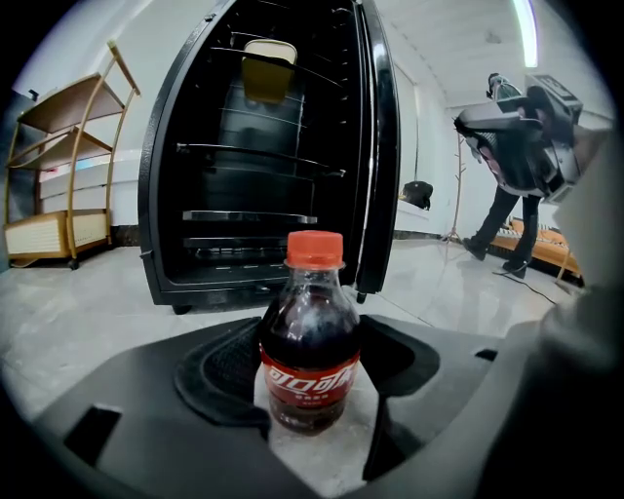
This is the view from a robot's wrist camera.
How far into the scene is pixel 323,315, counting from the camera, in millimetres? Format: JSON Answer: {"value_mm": 85}
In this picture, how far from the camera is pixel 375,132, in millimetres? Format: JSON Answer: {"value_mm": 229}
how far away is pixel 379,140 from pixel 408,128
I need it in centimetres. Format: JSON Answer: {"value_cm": 220.9}
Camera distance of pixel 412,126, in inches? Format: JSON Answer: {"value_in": 58.8}
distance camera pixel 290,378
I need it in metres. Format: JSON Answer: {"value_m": 0.079}
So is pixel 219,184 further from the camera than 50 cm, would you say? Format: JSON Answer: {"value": false}
